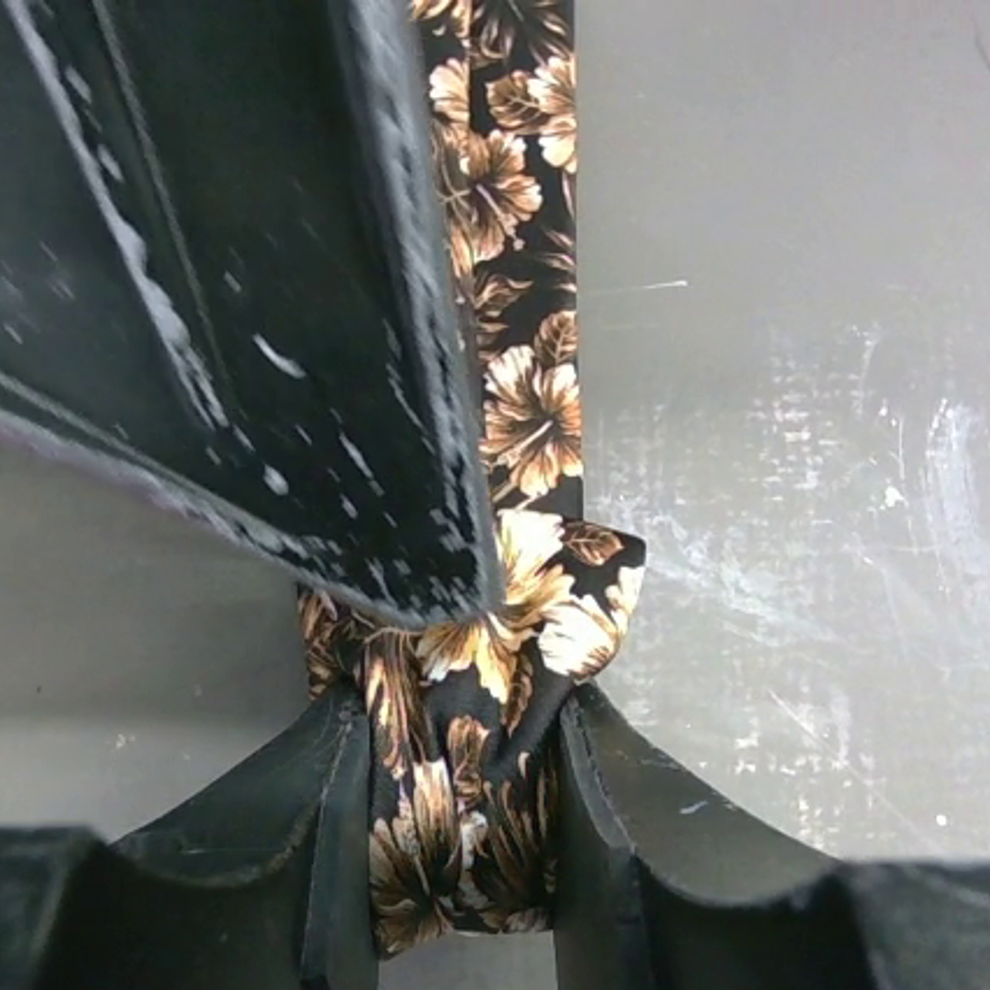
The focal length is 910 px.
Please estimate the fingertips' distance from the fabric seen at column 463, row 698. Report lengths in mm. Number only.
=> 36
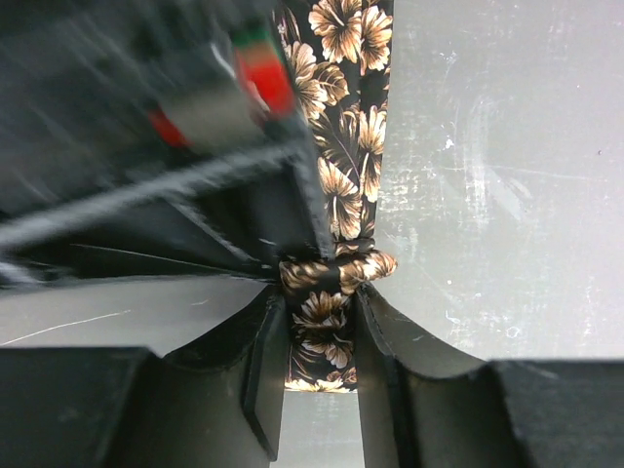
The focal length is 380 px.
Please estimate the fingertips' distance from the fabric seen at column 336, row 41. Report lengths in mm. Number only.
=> 87
